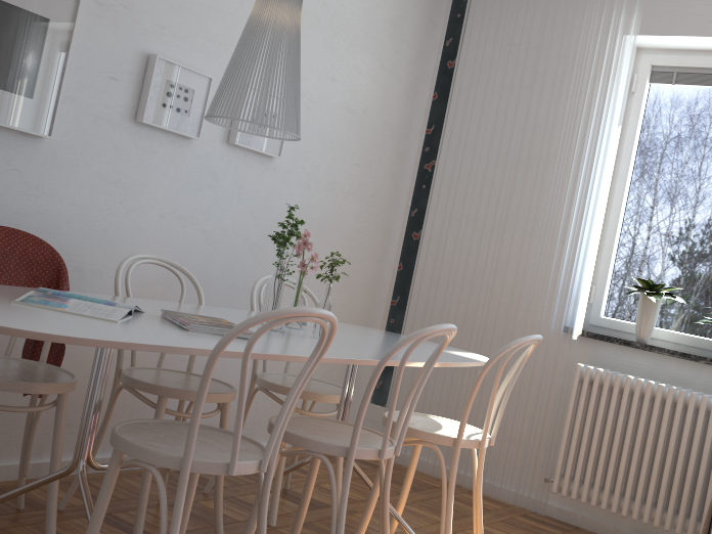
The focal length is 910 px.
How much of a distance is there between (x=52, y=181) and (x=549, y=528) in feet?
8.82

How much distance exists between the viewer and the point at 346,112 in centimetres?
462

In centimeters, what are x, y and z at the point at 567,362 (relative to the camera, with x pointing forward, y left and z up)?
(444, -104, -47)

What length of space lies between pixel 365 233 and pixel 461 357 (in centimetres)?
167

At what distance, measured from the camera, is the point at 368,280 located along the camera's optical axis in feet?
16.5

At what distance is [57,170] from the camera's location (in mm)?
3363

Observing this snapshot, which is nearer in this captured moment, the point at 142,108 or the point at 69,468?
the point at 69,468

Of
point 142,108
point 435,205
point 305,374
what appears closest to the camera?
point 305,374

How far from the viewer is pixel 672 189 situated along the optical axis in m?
4.56

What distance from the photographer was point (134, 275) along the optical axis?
3727 mm

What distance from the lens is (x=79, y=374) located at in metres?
3.60

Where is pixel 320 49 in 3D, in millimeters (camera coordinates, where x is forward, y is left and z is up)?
(4388, 170, 1055)

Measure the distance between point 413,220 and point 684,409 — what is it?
187 centimetres

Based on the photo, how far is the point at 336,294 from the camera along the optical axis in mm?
4813

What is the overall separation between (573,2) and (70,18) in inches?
103

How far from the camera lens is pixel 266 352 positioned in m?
2.33

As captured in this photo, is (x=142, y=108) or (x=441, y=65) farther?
(x=441, y=65)

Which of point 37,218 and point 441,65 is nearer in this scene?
point 37,218

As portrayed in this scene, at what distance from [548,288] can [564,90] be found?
3.37ft

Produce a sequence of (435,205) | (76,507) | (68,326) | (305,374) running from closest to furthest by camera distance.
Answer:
(68,326) → (305,374) → (76,507) → (435,205)

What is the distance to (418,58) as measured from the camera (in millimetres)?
5054

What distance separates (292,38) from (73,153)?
1154 millimetres

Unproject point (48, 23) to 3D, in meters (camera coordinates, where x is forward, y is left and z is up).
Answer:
(3.18, 1.07, 0.85)
